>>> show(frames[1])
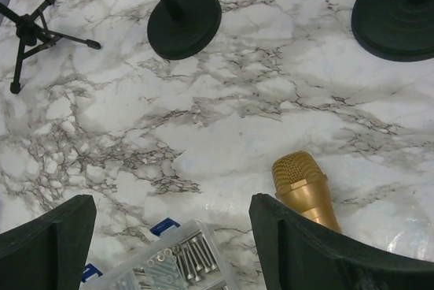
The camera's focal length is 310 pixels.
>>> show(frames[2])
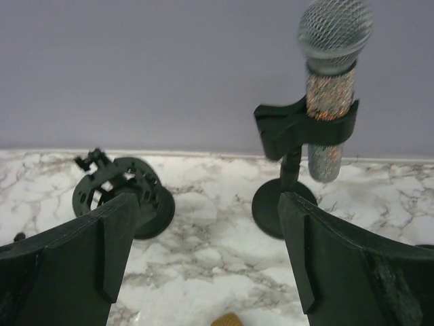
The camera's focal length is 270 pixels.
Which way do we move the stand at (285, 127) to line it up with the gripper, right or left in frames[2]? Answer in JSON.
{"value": "left"}
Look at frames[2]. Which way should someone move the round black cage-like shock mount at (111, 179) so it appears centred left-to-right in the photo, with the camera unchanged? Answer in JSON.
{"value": "right"}
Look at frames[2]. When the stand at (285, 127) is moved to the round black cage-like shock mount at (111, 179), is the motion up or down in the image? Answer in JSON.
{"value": "down"}
